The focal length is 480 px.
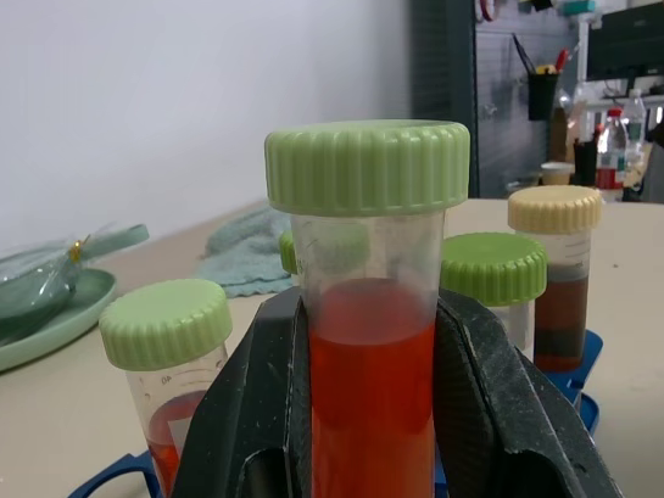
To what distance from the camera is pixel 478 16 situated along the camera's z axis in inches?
42.82

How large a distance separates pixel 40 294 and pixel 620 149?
126.1 centimetres

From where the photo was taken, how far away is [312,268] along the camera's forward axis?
0.262 feet

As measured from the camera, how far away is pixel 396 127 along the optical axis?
0.071 metres

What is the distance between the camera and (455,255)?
0.144 m

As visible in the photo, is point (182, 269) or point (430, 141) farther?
point (182, 269)

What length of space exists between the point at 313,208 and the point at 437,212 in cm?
1.9

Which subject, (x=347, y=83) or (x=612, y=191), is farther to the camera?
(x=612, y=191)

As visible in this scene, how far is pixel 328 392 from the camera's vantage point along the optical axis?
0.085m

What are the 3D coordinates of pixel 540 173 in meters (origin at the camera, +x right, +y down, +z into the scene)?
(0.581, -0.211, 1.350)

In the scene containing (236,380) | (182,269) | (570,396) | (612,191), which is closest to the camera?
(236,380)

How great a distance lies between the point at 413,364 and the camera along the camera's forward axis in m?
0.081

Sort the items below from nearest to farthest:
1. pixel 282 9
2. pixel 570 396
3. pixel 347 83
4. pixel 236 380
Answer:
pixel 236 380, pixel 570 396, pixel 282 9, pixel 347 83

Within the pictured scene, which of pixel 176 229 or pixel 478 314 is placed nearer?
pixel 478 314

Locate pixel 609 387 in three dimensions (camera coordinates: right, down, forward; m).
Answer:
(0.150, 0.075, 0.258)

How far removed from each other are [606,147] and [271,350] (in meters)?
1.331

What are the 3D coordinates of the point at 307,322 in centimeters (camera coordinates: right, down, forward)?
(-0.4, 1.3, 8.7)

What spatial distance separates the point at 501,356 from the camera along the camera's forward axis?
0.229 feet

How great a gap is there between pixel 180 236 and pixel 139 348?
0.573 metres

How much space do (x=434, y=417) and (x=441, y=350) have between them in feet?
0.050

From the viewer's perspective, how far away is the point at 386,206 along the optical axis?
70mm

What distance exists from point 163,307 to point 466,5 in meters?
1.134

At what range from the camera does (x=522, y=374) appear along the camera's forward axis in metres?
0.066
